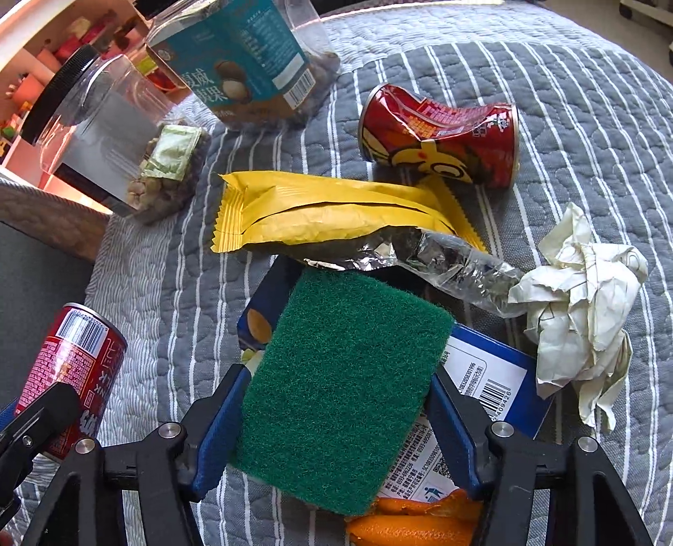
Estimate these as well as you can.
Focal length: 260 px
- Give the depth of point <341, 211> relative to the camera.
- Roughly 0.090 meters.
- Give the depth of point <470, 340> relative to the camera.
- Roughly 0.103 meters.
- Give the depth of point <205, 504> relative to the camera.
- Roughly 0.135 meters.
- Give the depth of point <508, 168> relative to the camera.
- Roughly 0.113 meters.
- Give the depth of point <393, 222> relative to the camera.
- Roughly 0.093 meters.
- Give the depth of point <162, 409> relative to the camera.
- Roughly 0.164 meters.
